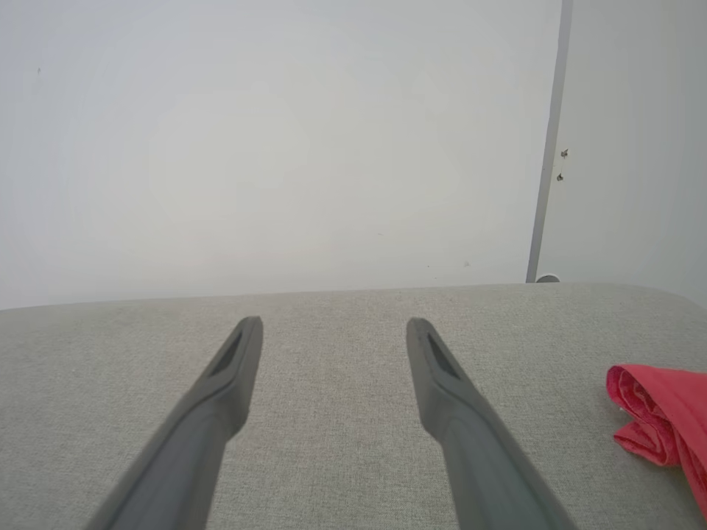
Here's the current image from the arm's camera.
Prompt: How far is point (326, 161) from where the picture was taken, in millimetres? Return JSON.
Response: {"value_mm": 571}

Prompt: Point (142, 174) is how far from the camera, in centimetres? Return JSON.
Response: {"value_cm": 57.2}

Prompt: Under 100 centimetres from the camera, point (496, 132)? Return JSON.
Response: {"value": true}

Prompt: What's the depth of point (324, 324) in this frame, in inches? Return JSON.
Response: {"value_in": 15.4}

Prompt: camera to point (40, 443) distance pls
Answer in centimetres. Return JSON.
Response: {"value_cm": 27.1}

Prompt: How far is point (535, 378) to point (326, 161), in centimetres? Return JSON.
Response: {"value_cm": 41.4}

